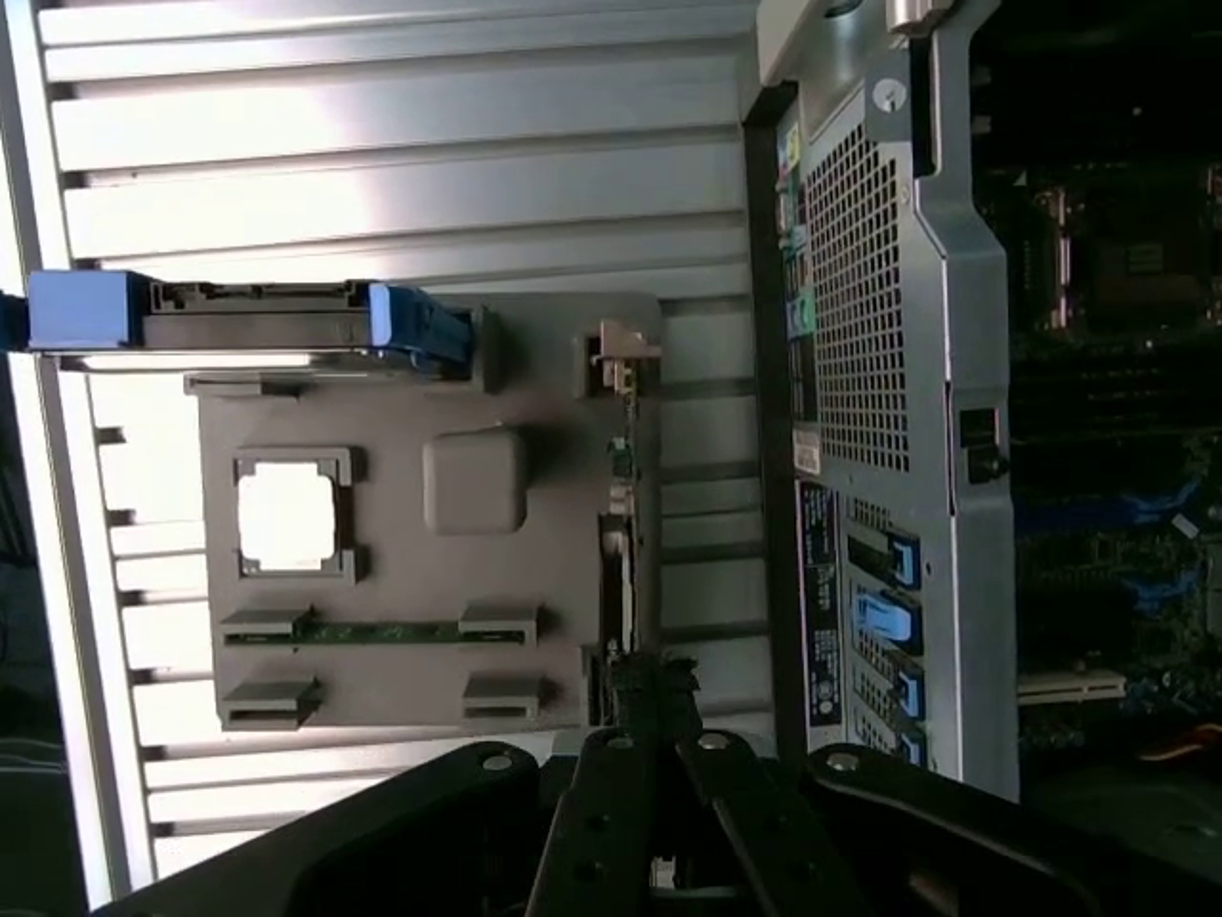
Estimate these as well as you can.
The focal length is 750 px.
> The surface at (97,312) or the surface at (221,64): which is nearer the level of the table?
the surface at (221,64)
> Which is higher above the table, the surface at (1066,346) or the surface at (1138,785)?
the surface at (1138,785)
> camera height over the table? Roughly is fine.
36 cm
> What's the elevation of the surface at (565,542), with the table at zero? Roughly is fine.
0 cm
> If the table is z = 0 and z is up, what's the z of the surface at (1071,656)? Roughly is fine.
2 cm
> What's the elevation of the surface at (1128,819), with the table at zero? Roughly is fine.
6 cm
